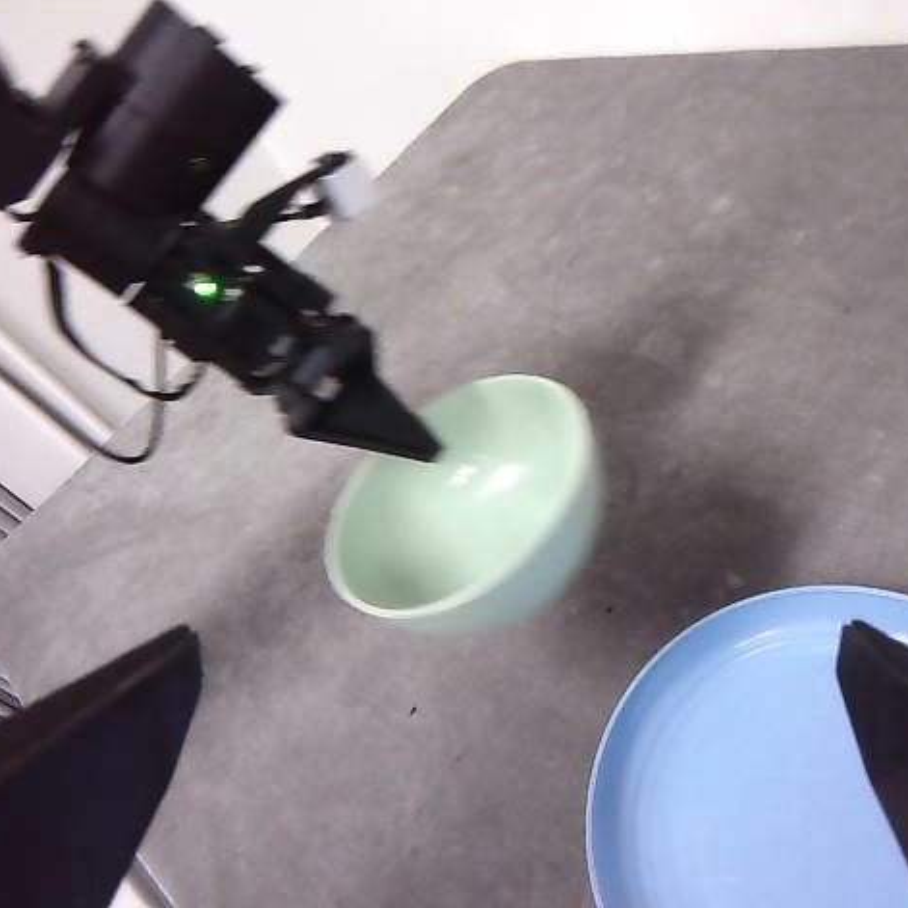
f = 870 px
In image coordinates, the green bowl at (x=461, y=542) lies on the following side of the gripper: left.
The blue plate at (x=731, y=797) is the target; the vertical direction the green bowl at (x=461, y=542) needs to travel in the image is down.
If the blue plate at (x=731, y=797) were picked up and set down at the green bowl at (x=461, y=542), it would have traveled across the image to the left.
